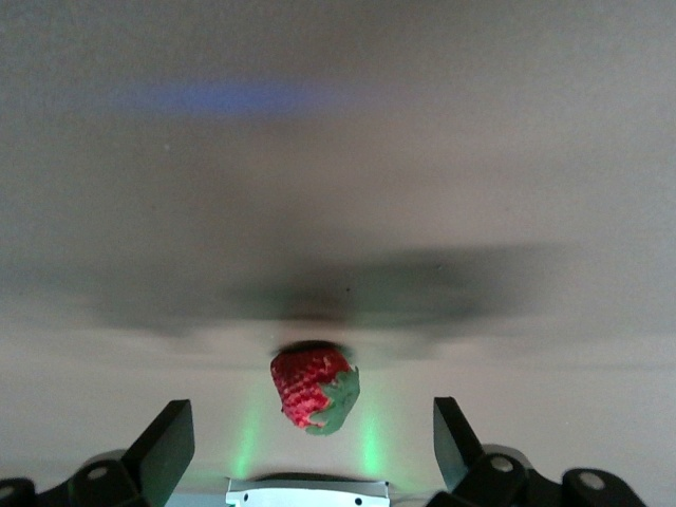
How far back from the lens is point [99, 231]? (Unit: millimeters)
112 millimeters
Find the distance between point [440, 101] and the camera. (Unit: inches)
3.0 inches
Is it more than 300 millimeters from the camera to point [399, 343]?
No
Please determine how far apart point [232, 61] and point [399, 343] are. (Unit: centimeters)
12.0 centimeters
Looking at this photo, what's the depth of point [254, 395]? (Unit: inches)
8.5 inches
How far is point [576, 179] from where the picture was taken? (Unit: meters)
0.090 meters
